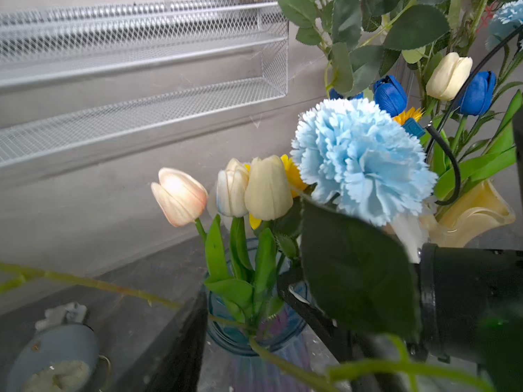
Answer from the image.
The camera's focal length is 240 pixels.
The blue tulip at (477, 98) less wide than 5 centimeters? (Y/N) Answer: Y
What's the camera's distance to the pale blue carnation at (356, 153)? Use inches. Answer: 3.9 inches or so.
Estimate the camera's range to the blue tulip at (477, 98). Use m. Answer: About 0.247 meters.
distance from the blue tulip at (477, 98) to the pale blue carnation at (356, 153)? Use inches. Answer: approx 9.5 inches
